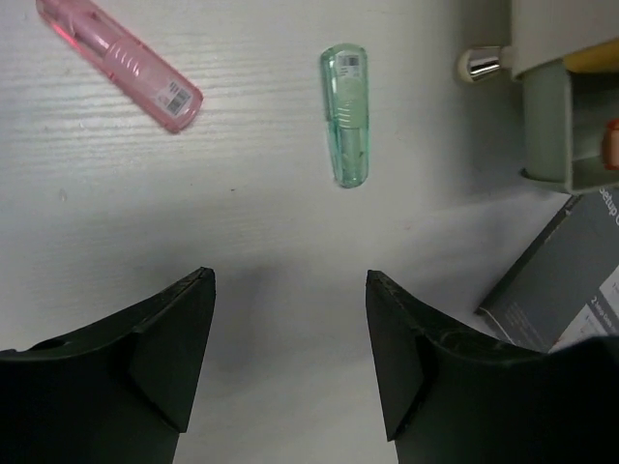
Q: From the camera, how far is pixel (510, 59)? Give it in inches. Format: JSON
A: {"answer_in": 9.3}
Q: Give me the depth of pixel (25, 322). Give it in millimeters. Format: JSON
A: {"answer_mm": 203}
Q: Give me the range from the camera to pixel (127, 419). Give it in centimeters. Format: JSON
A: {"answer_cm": 7.8}
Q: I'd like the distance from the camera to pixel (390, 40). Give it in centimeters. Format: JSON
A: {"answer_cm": 24.5}
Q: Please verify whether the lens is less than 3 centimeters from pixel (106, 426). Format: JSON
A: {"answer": false}
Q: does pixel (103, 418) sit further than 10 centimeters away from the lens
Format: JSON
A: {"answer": false}
